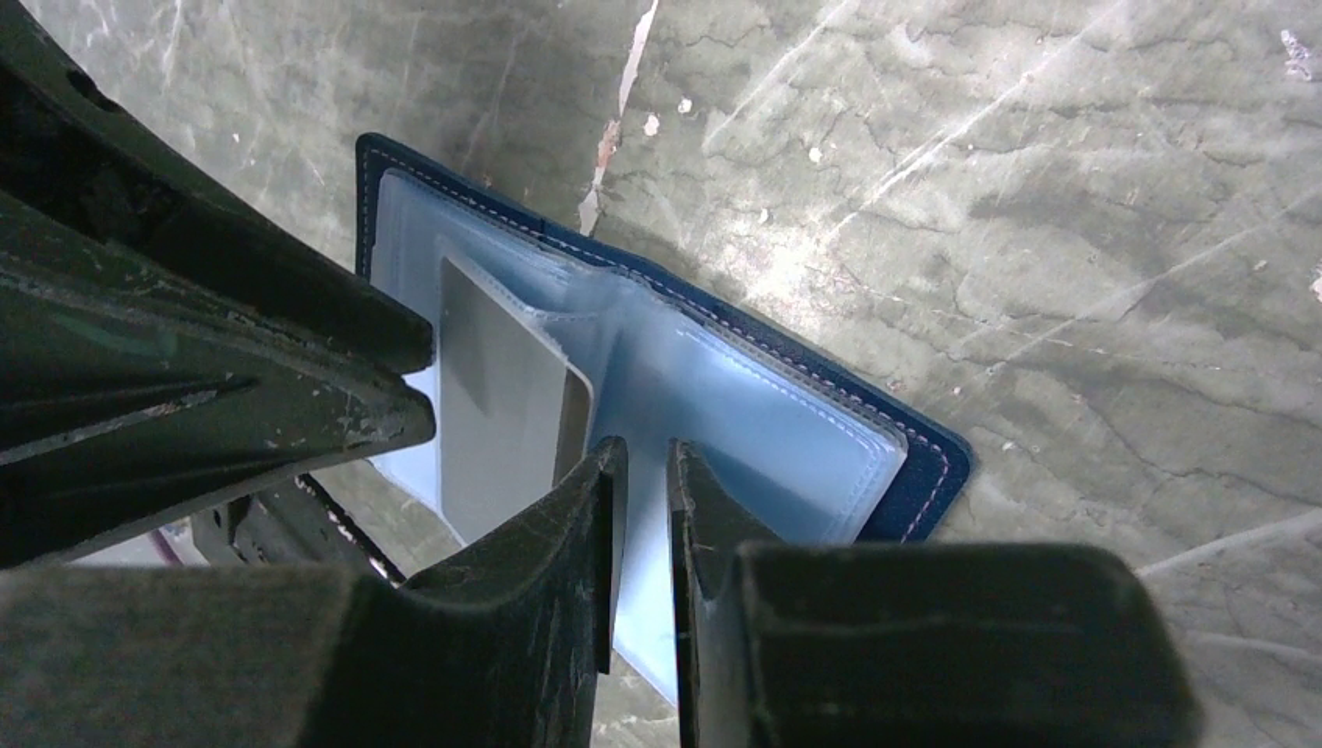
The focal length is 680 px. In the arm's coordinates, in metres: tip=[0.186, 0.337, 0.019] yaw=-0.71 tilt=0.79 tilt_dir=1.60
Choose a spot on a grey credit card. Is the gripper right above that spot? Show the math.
Grey credit card: at (516, 393)
Where the gripper would land: (676, 438)
Error right in the picture ≈ -0.037 m
Error up in the picture ≈ 0.008 m
Picture right, in the arm's axes = (cos(yaw), sin(yaw)) = (cos(-0.71), sin(-0.71)) = (0.758, -0.652)
Picture up, in the arm's axes = (-sin(yaw), cos(yaw)) = (0.652, 0.758)
Move = error right * picture right + error up * picture up = -0.037 * (0.758, -0.652) + 0.008 * (0.652, 0.758) = (-0.023, 0.030) m
Goal = tip + move = (0.186, 0.337) + (-0.023, 0.030) = (0.163, 0.367) m
Distance to move = sqrt((-0.023)^2 + 0.030^2) = 0.038 m
Lined up (within 0.02 m)? 0.038 >= 0.02, so no
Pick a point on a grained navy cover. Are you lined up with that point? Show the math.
Grained navy cover: at (939, 466)
Where the gripper would land: (676, 438)
Error right in the picture ≈ 0.059 m
Error up in the picture ≈ 0.010 m, ignoring height (the point only appears below the landing spot because of the viewpoint)
Picture right, in the arm's axes = (cos(yaw), sin(yaw)) = (cos(-0.71), sin(-0.71)) = (0.758, -0.652)
Picture up, in the arm's axes = (-sin(yaw), cos(yaw)) = (0.652, 0.758)
Move = error right * picture right + error up * picture up = 0.059 * (0.758, -0.652) + 0.010 * (0.652, 0.758) = (0.051, -0.031) m
Goal = tip + move = (0.186, 0.337) + (0.051, -0.031) = (0.237, 0.306) m
Distance to move = sqrt(0.051^2 + (-0.031)^2) = 0.060 m
Lined up (within 0.02 m)? 0.060 >= 0.02, so no
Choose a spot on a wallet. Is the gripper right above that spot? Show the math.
Wallet: at (833, 460)
Where the gripper would land: (676, 438)
Error right in the picture ≈ 0.040 m
Error up in the picture ≈ 0.007 m, ignoring height (the point only appears below the landing spot because of the viewpoint)
Picture right, in the arm's axes = (cos(yaw), sin(yaw)) = (cos(-0.71), sin(-0.71)) = (0.758, -0.652)
Picture up, in the arm's axes = (-sin(yaw), cos(yaw)) = (0.652, 0.758)
Move = error right * picture right + error up * picture up = 0.040 * (0.758, -0.652) + 0.007 * (0.652, 0.758) = (0.035, -0.021) m
Goal = tip + move = (0.186, 0.337) + (0.035, -0.021) = (0.221, 0.316) m
Distance to move = sqrt(0.035^2 + (-0.021)^2) = 0.041 m
Lined up (within 0.02 m)? 0.041 >= 0.02, so no
